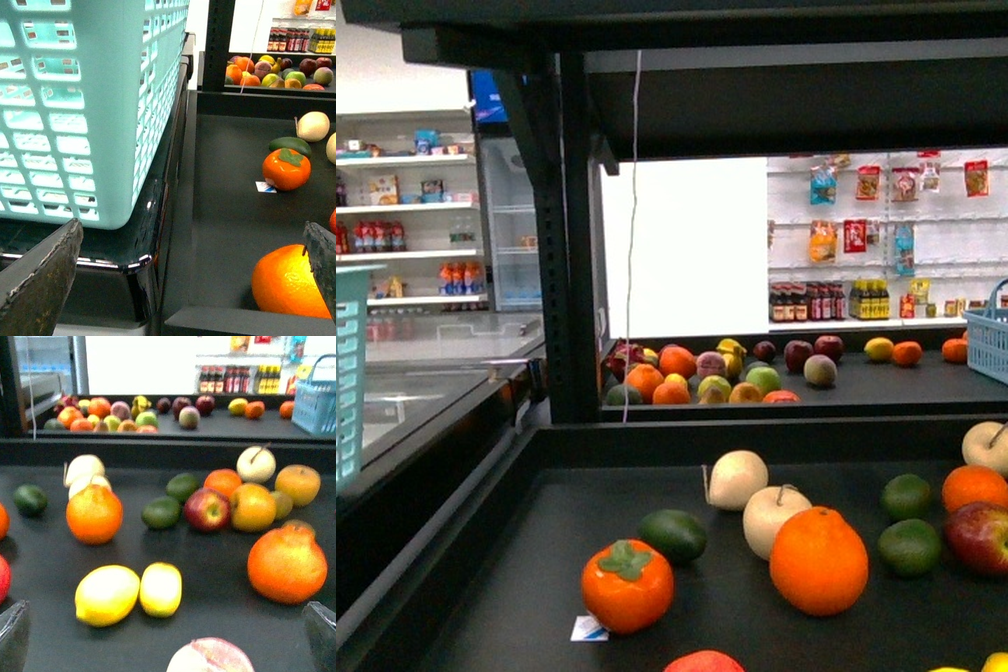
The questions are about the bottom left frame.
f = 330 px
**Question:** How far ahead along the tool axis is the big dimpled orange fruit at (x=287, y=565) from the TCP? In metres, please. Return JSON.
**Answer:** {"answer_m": 0.275}

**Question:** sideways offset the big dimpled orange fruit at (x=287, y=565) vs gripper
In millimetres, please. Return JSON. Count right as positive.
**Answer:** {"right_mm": 183}

